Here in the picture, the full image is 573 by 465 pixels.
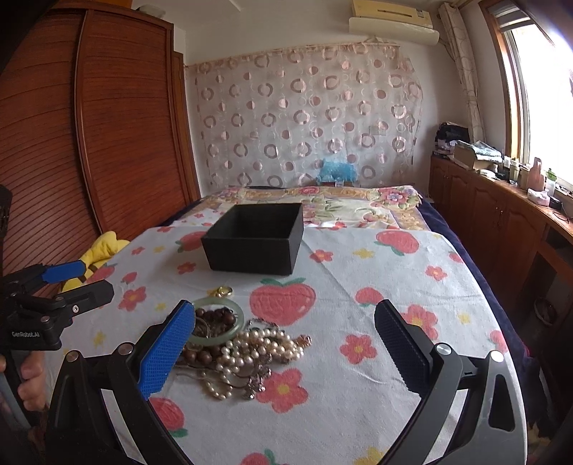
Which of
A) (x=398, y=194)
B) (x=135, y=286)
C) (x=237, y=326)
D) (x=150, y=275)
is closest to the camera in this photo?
(x=237, y=326)

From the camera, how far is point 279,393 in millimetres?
155

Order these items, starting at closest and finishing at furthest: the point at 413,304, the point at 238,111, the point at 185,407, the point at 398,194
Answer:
the point at 185,407, the point at 413,304, the point at 398,194, the point at 238,111

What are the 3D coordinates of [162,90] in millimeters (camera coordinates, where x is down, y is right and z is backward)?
(-928, -756, -962)

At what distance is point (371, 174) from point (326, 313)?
2.034 m

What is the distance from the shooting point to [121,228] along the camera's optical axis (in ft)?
2.779

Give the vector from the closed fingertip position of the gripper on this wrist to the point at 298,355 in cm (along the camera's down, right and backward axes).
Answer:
(6.4, 1.1, -4.8)

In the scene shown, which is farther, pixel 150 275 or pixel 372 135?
pixel 372 135

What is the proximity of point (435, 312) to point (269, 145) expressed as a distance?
211.8 centimetres

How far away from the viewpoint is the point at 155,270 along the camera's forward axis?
33.4 centimetres

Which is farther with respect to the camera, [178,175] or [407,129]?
[407,129]

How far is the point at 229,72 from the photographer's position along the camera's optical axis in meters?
1.690

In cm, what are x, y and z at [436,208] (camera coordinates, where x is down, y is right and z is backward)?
(-31.1, 143.7, -172.6)

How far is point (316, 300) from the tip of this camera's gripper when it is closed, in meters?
0.131

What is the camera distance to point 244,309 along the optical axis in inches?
9.81

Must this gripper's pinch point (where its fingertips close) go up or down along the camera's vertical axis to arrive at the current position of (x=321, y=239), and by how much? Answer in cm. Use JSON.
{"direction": "up", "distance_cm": 4.0}

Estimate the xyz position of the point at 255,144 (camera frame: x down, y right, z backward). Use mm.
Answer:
(-971, -297, -2045)

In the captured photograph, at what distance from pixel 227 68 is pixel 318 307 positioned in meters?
2.403

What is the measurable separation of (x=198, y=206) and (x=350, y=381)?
4.298 feet

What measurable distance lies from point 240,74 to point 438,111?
198.6 centimetres

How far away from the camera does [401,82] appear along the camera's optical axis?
1.438 m

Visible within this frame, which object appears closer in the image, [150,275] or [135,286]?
[135,286]

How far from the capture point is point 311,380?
0.537 feet

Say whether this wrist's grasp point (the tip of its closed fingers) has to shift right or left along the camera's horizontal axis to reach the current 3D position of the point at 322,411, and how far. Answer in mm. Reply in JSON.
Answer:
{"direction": "right", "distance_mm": 29}

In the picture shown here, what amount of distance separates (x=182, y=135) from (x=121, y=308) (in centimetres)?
134.8

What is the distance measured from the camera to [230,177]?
2264 millimetres

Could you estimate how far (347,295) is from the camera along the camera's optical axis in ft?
0.829
